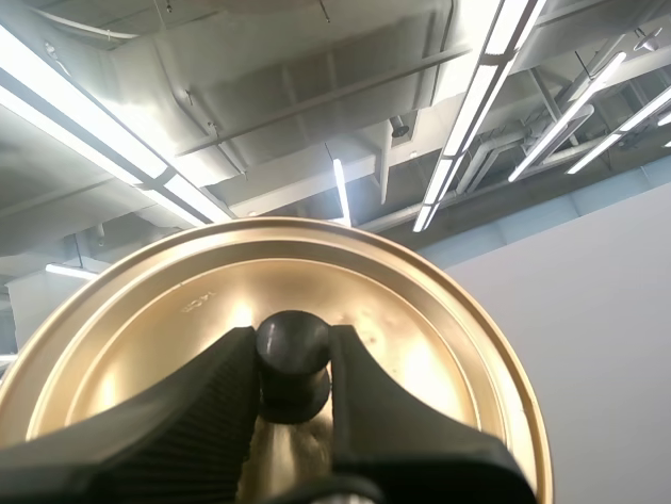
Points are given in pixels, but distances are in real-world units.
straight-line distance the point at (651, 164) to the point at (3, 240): 19.0 feet
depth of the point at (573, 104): 10.8 feet
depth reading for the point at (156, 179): 5.8 feet
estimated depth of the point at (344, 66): 5.7 feet
